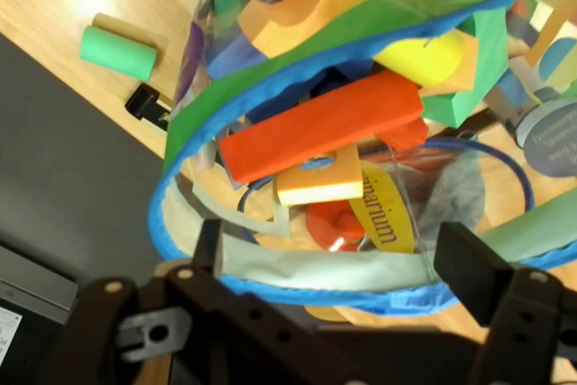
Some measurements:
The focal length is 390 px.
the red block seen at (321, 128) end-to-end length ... 15.2 cm
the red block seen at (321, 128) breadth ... 4.1 cm
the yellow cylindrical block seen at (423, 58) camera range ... 26.3 cm
